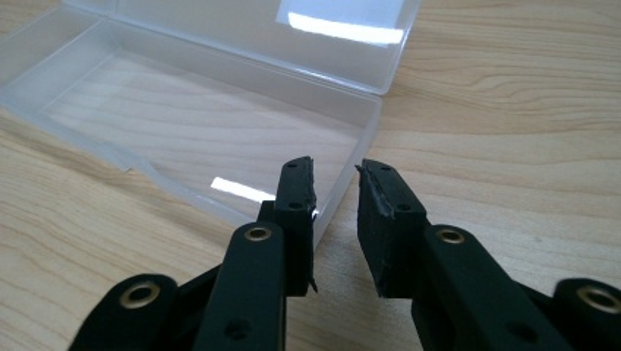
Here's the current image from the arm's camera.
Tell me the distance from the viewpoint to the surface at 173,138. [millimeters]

156 mm.

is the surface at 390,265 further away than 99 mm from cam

No.

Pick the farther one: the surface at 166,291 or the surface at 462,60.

The surface at 462,60.

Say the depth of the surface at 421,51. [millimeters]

177 mm.

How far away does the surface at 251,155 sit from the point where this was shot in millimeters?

147 mm.

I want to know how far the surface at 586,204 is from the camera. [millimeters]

122 mm.

